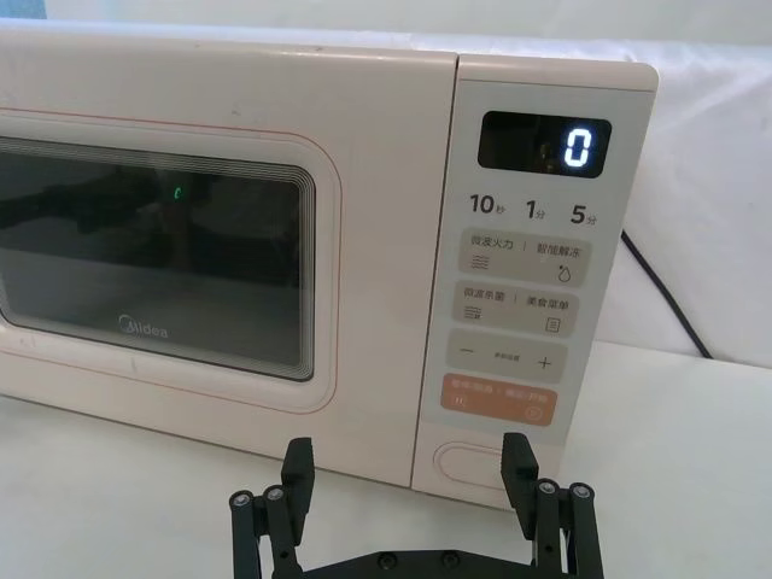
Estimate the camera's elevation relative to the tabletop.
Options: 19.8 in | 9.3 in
9.3 in
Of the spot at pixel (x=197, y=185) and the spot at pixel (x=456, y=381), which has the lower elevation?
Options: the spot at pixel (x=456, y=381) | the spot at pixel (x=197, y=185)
the spot at pixel (x=456, y=381)
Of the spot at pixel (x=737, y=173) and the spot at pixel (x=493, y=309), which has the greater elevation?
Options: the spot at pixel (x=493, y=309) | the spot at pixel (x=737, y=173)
the spot at pixel (x=737, y=173)
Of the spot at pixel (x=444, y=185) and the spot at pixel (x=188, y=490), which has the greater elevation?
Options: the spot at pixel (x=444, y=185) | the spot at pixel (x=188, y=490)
the spot at pixel (x=444, y=185)
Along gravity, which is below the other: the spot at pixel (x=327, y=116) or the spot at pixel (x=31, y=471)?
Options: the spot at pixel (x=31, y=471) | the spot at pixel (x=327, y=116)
the spot at pixel (x=31, y=471)
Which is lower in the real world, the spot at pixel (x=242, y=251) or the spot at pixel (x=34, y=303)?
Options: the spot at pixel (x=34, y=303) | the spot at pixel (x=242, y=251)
the spot at pixel (x=34, y=303)
